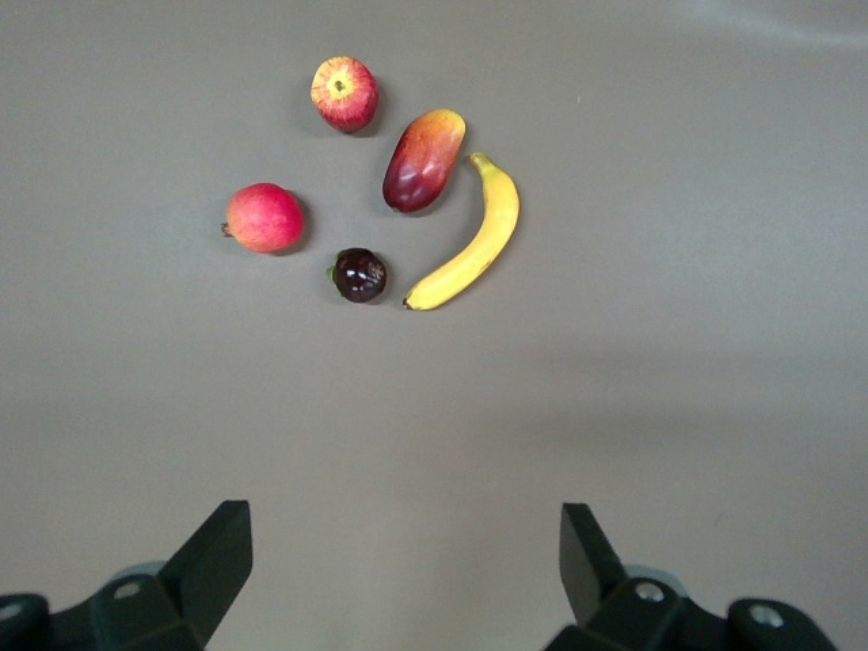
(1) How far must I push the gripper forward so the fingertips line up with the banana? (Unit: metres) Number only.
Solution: 0.426
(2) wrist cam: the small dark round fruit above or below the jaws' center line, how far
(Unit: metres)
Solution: up 0.088
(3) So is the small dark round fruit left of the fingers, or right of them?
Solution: left
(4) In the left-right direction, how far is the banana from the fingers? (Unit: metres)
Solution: right 0.016
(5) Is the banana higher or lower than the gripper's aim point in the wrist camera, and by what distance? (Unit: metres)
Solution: up 0.077
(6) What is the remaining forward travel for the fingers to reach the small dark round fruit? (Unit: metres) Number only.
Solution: 0.415
